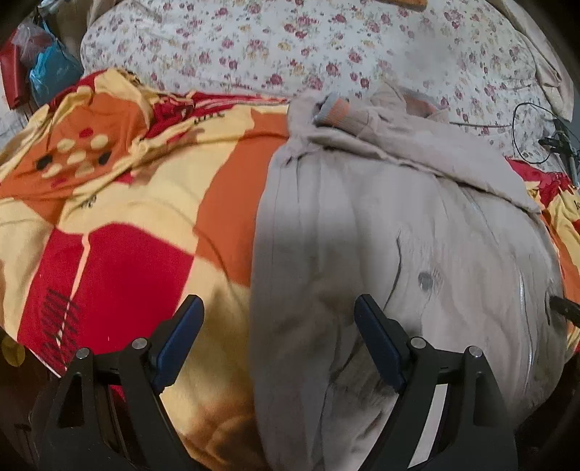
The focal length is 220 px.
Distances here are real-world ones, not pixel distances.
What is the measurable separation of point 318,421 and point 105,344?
5.83 inches

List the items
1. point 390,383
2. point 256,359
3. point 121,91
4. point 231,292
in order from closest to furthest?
point 390,383
point 256,359
point 231,292
point 121,91

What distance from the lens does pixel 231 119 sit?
294mm

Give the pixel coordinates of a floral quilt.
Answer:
[290, 40]

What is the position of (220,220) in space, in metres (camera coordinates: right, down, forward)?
(-0.047, -0.013, 0.170)

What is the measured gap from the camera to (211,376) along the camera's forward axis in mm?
112

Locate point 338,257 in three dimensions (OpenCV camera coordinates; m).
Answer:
(0.038, 0.013, 0.141)

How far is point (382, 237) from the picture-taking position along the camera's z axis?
0.483 feet

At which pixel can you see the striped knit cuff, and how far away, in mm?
(335, 112), 206 mm

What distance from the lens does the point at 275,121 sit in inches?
11.59

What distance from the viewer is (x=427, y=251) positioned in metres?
0.145

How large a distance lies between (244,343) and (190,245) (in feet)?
0.272

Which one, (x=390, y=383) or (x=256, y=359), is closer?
(x=390, y=383)

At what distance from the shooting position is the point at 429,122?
0.269 metres

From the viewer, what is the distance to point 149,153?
0.765 feet

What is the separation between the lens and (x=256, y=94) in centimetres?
36.8

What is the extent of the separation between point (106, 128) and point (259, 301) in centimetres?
38.4

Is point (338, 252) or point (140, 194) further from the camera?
point (140, 194)

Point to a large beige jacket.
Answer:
(381, 231)

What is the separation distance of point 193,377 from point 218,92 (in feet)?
1.517
